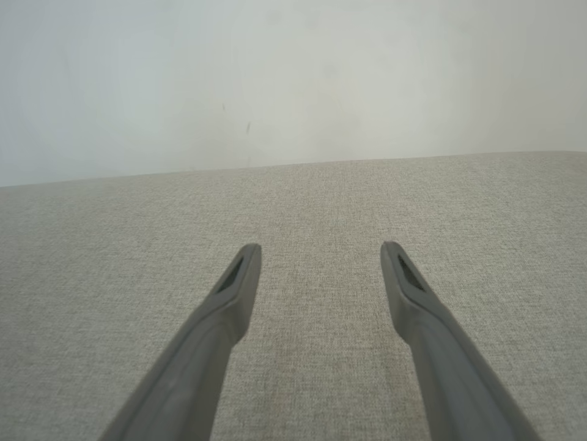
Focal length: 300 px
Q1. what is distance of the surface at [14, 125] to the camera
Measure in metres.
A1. 0.584 metres.

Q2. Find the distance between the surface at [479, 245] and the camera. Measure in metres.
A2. 0.182 metres.

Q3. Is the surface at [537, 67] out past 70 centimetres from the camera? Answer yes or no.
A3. No.

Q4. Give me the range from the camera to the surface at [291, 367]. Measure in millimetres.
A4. 136 millimetres.

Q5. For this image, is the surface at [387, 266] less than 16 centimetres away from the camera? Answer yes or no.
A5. Yes.

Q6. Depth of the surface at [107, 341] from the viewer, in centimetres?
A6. 16.5 centimetres.

